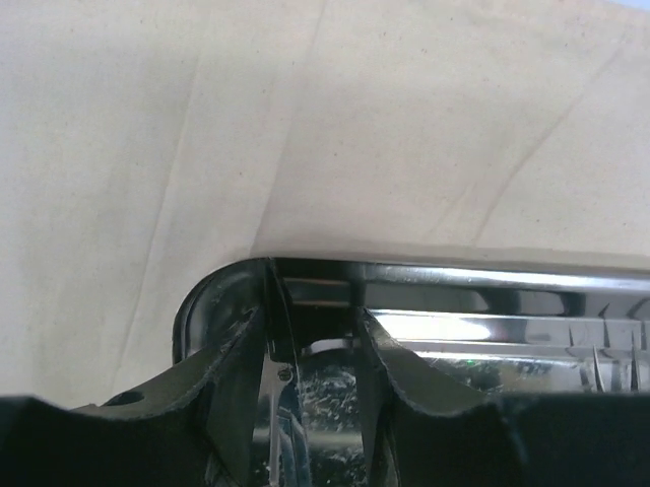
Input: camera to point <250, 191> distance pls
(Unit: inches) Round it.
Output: 5 in.
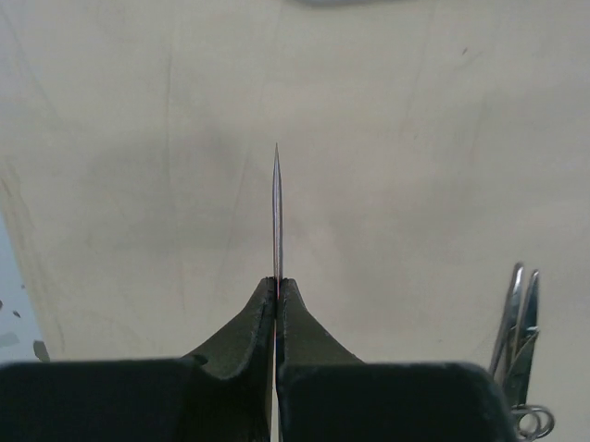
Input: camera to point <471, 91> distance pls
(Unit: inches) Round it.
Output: 8 in.
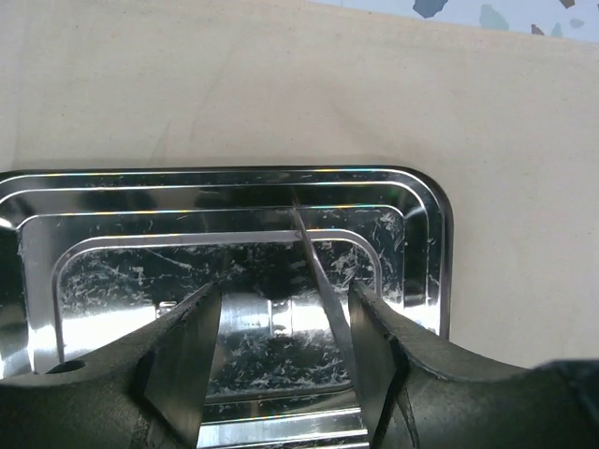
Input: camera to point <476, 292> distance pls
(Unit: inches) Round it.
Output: 8 in.
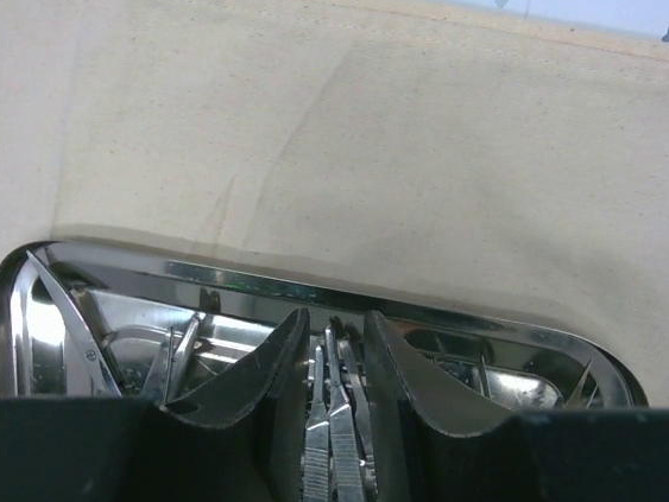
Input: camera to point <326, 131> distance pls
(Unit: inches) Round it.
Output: 6 in.
